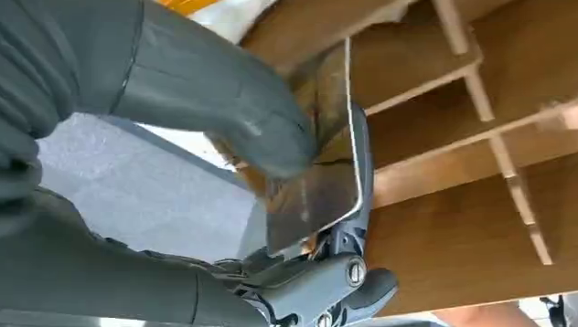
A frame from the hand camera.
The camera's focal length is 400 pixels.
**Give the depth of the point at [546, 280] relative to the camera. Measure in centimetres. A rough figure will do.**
Roughly 18 centimetres

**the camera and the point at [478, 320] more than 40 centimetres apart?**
Yes

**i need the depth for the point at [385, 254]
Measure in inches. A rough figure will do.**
Roughly 10 inches

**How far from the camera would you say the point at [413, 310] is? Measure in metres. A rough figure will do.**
Roughly 0.22 metres

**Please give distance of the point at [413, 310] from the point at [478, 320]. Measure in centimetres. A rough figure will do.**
Roughly 49 centimetres

